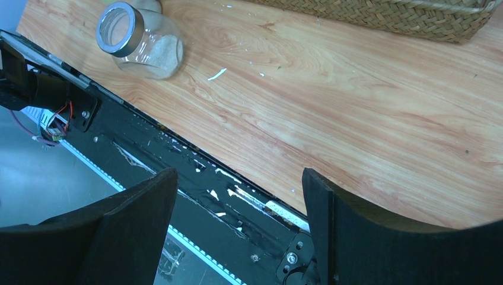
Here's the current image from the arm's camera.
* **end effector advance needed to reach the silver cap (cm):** 23.4
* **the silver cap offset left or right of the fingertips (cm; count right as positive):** -16.6
